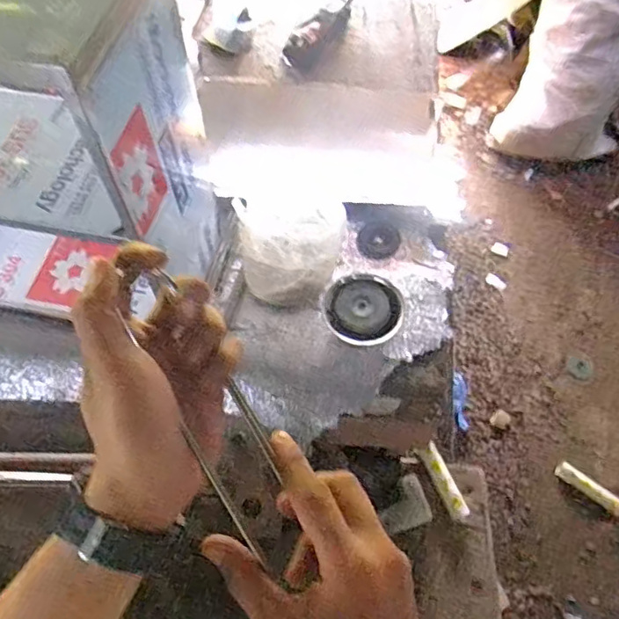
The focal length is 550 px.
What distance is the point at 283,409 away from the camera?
3.395 ft

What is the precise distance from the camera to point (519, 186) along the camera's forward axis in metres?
2.512

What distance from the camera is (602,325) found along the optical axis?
85.11 inches

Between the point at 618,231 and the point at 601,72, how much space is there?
2.164 feet

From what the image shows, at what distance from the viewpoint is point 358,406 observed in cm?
103.2

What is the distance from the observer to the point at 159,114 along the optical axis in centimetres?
78.6

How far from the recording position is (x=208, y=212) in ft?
3.512

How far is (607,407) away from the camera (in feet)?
6.691

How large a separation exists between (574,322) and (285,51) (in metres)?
1.513

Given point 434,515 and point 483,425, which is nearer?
point 434,515

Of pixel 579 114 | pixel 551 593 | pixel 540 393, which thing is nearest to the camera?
pixel 551 593

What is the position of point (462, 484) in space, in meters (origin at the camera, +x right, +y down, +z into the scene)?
(0.417, 0.474, 1.494)

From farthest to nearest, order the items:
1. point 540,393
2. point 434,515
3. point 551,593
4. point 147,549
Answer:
1. point 540,393
2. point 551,593
3. point 434,515
4. point 147,549

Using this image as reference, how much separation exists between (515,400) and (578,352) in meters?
0.333

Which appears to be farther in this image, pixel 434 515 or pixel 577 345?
pixel 577 345

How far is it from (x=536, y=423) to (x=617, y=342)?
478 millimetres

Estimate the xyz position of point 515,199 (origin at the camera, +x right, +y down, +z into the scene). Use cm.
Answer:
(93.5, -50.0, 249.1)

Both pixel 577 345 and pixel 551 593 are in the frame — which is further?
pixel 577 345

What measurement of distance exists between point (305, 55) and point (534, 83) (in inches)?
56.50

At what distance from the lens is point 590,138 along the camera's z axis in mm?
2371

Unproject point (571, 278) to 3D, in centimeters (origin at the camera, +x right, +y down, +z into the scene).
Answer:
(109.0, -13.0, 229.0)

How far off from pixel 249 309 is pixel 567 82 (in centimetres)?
198.3

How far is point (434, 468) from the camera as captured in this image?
143.6 cm
